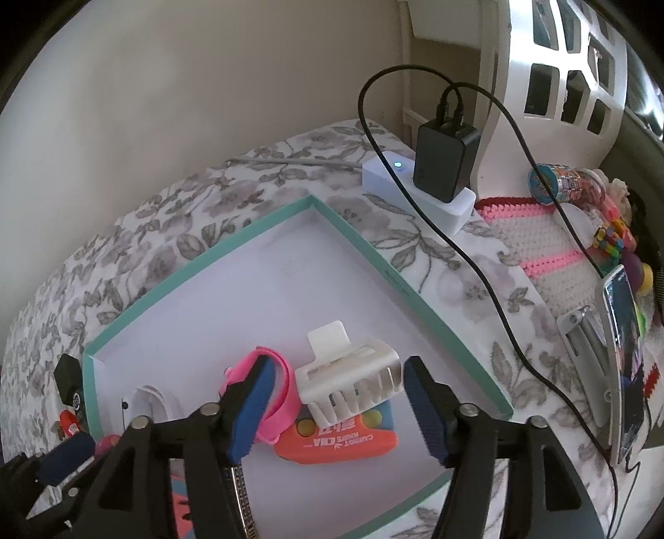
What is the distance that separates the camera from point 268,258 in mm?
216

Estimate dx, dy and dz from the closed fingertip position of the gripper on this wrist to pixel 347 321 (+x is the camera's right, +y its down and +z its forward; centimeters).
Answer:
(0.6, -1.6, 5.0)

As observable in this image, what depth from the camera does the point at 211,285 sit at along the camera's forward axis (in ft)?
0.682

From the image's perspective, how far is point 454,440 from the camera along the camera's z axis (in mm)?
61

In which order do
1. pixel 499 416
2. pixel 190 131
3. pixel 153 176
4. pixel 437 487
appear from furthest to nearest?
pixel 153 176 > pixel 190 131 > pixel 499 416 > pixel 437 487

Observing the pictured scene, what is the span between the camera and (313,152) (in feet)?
1.029

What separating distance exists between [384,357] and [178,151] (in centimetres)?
45.7

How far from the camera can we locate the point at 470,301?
0.583ft

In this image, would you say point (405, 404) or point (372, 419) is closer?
point (372, 419)

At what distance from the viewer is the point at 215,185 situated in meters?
0.304

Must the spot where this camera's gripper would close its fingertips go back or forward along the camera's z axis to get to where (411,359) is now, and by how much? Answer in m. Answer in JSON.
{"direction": "back", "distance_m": 0.023}

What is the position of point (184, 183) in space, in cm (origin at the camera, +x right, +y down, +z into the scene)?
(-24.0, -17.2, 32.5)

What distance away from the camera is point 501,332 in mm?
161

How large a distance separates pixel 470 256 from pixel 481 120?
19.7cm

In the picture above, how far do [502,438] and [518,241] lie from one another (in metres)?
0.233

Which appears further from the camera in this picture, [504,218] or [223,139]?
[223,139]

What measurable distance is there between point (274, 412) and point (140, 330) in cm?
17.5

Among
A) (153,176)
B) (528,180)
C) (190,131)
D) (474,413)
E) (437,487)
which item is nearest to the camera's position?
(474,413)

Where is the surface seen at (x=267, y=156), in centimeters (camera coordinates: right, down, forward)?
(-10.1, -19.9, 32.5)

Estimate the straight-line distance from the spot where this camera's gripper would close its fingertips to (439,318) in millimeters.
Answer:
66

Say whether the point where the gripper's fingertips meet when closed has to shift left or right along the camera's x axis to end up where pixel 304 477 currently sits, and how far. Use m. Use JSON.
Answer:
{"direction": "left", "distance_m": 0.021}

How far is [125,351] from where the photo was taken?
18.3cm

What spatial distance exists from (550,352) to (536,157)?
24.1 cm

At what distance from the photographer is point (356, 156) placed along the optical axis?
29.6 centimetres

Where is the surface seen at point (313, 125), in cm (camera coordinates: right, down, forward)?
(-4.1, -29.9, 38.7)

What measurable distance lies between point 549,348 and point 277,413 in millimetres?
202

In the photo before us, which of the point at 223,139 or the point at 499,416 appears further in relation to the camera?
the point at 223,139
